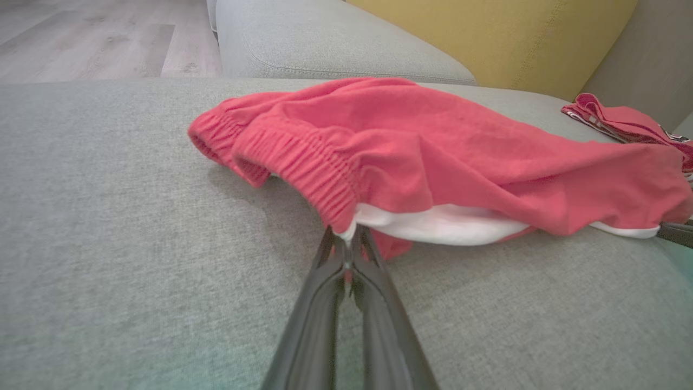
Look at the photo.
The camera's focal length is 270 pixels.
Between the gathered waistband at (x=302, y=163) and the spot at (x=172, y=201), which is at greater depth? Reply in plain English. My answer is the spot at (x=172, y=201).
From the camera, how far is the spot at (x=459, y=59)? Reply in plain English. It's roughly 73.8 centimeters from the lens.
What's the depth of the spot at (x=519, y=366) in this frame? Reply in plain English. That's 10.4 centimeters.
